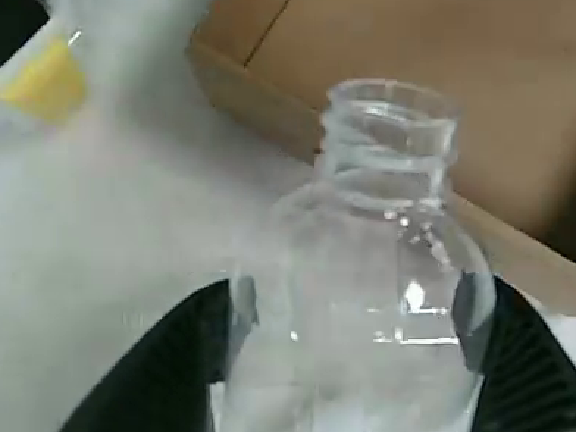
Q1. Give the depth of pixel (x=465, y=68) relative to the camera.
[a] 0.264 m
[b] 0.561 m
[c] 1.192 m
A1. [a]

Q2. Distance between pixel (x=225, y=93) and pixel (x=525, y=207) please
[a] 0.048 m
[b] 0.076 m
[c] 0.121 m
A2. [c]

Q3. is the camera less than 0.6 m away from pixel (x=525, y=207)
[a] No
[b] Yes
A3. [b]

